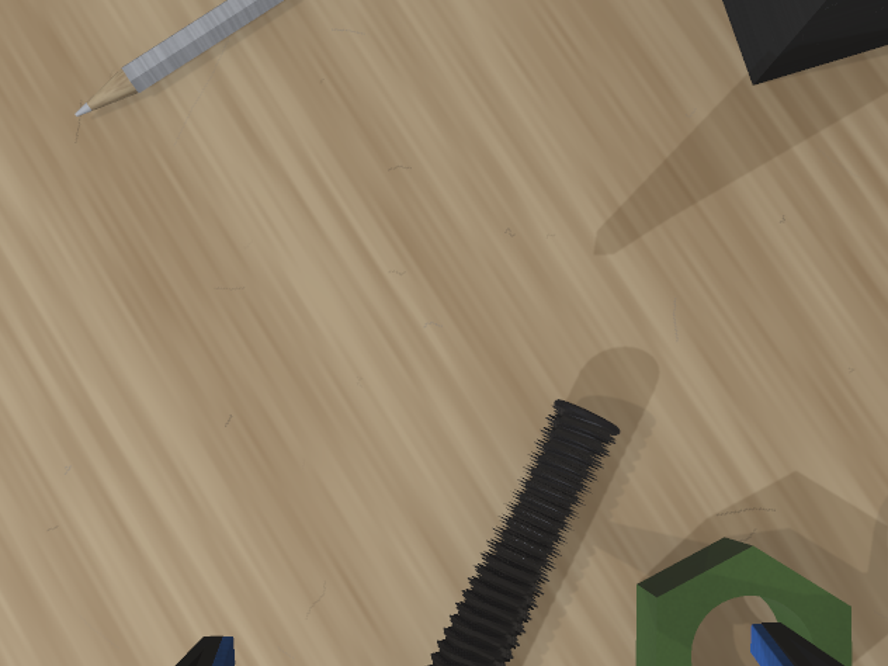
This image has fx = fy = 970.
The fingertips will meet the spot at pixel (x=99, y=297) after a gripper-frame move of 8.3 centimeters left, 3.1 centimeters up and 10.8 centimeters forward.
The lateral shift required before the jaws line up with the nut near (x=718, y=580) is 5.2 centimeters right.
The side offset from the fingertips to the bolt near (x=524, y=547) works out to 1.3 centimeters right.
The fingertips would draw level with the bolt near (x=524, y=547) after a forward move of 7.1 centimeters.
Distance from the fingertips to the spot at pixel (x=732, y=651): 10.9 centimeters.
